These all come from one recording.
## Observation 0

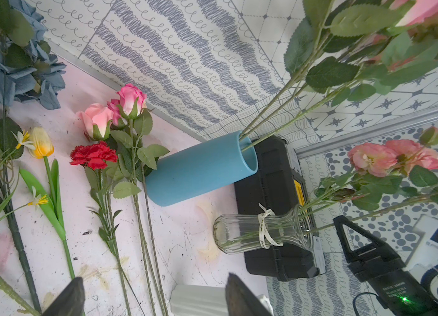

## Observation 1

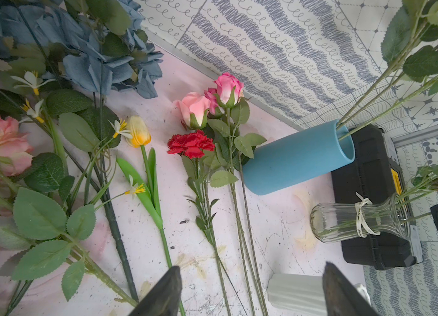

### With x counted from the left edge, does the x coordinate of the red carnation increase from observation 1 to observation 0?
No.

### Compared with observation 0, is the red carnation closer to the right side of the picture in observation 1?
Yes.

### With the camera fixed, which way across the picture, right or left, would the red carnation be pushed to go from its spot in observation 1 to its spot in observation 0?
Left.

